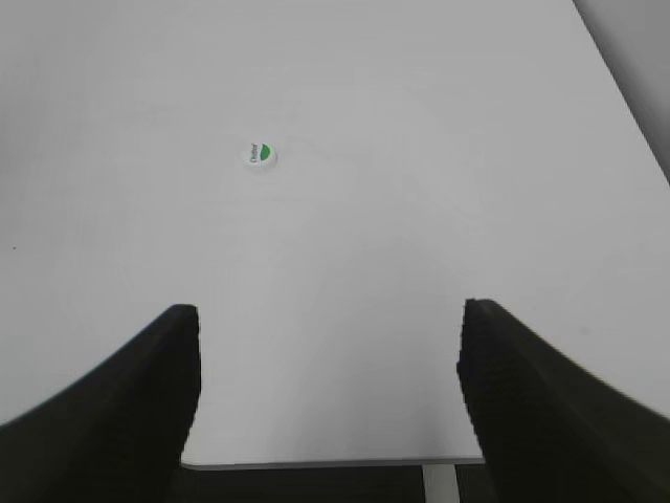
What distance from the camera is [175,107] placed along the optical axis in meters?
0.500

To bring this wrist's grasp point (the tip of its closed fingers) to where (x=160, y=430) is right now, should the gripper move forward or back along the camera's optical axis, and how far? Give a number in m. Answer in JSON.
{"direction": "back", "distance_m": 0.025}

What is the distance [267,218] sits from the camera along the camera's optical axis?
0.422 meters

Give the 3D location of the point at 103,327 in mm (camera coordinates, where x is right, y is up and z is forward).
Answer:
(-165, -67, 365)

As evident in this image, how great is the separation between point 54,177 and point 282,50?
0.259m

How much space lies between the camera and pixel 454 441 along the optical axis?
32.3 cm

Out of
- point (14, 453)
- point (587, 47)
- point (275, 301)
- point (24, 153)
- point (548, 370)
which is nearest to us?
point (14, 453)

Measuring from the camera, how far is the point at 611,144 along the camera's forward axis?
476 mm

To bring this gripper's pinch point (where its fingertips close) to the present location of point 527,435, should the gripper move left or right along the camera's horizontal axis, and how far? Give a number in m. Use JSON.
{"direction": "right", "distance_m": 0.033}

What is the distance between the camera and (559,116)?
497 mm

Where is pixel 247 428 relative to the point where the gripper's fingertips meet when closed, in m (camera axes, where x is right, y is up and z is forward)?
(-0.056, -0.098, 0.205)

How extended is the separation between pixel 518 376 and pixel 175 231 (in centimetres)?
36.4

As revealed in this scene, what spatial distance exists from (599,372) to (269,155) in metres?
0.310

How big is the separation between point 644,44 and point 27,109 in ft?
2.075

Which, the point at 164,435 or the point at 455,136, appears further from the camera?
the point at 455,136

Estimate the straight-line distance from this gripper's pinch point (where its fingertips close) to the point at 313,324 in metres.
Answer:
0.250

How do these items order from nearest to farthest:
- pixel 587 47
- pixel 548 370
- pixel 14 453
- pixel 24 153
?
pixel 14 453, pixel 548 370, pixel 24 153, pixel 587 47

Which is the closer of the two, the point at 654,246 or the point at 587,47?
the point at 654,246

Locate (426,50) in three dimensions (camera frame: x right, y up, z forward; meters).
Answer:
(0.096, 0.195, 0.555)

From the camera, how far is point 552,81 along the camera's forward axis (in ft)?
1.730

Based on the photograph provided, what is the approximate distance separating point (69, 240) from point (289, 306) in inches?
7.31

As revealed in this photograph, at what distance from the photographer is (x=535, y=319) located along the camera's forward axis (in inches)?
14.65

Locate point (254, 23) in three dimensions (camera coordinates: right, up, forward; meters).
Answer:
(-0.093, 0.235, 0.581)

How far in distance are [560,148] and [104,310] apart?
0.408m

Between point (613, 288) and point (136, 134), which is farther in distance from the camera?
point (136, 134)

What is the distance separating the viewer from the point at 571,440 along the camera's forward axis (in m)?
0.071

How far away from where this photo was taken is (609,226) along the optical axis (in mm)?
421
